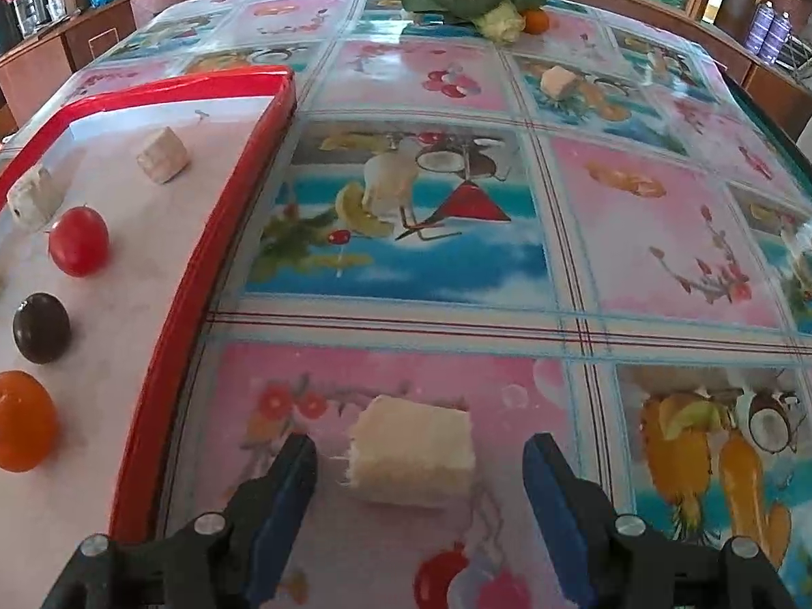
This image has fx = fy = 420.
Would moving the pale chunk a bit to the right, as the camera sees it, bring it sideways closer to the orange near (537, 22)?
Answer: yes
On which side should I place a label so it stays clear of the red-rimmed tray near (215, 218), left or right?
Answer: right
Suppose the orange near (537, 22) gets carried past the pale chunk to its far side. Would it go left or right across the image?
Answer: left
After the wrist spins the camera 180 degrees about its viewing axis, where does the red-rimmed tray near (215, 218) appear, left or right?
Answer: right
